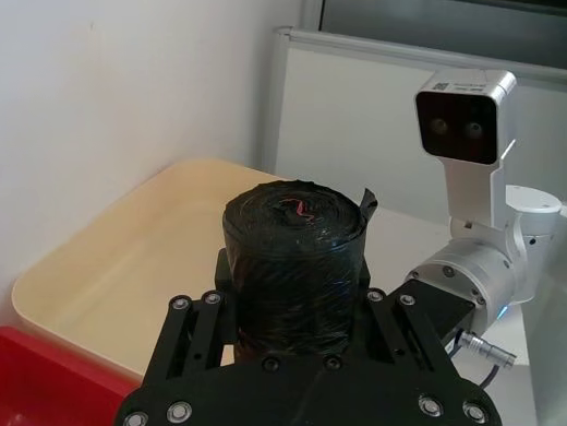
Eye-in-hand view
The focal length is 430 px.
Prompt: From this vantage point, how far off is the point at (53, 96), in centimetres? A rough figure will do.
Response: 40 cm

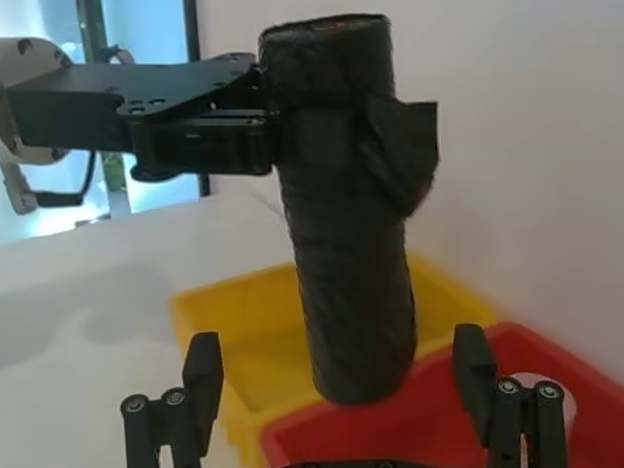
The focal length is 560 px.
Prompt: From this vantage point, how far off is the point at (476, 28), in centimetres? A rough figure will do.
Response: 44 cm

